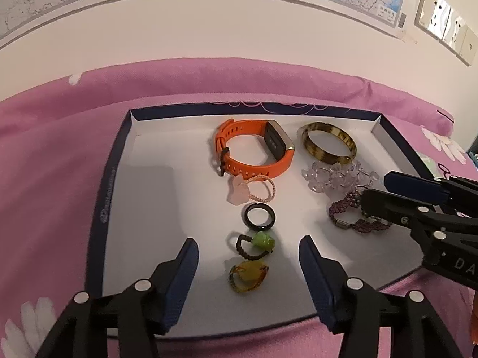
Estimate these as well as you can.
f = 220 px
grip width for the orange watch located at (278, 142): 6.3 cm
